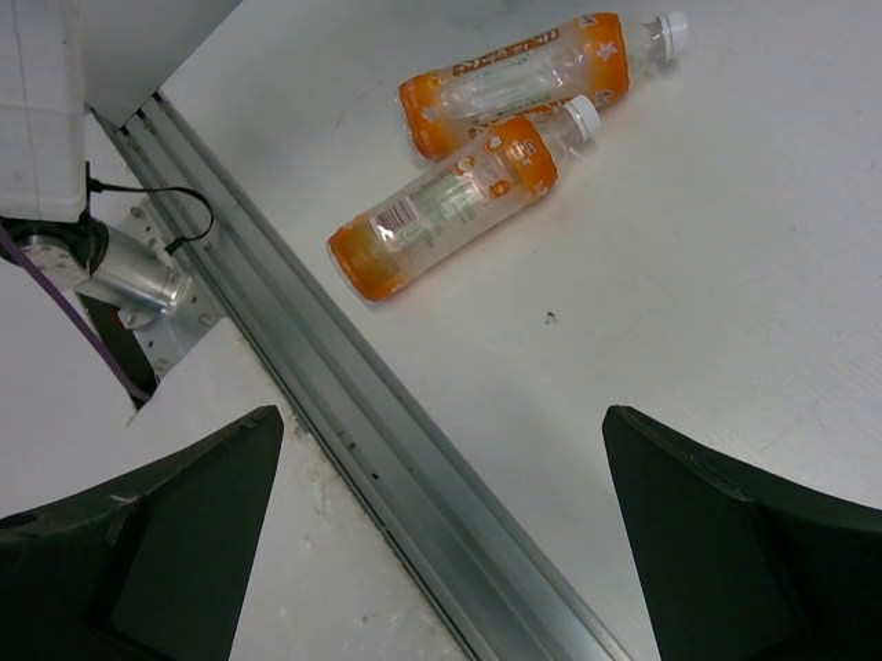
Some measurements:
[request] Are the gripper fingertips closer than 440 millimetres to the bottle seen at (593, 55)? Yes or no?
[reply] yes
